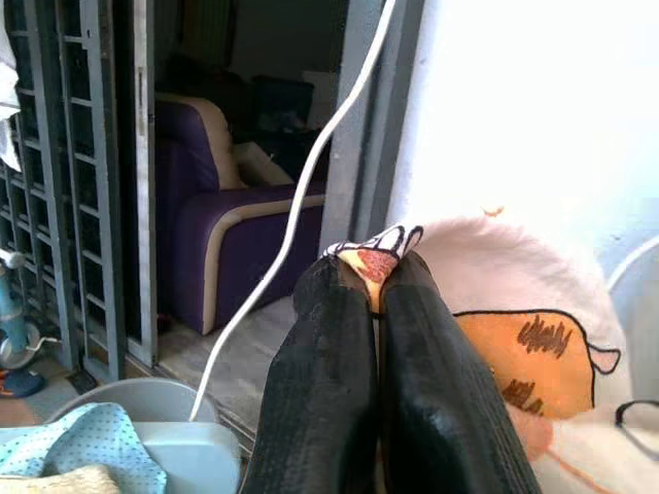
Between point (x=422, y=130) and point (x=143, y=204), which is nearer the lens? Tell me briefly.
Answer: It looks like point (x=422, y=130) is nearer.
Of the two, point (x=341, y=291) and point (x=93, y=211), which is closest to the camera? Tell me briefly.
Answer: Should be point (x=341, y=291).
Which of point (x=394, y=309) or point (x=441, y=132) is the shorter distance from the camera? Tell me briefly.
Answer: point (x=394, y=309)
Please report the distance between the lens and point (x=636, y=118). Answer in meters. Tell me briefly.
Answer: It's roughly 0.468 m from the lens.
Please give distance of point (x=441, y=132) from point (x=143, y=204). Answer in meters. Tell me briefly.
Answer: My estimate is 0.910 m.
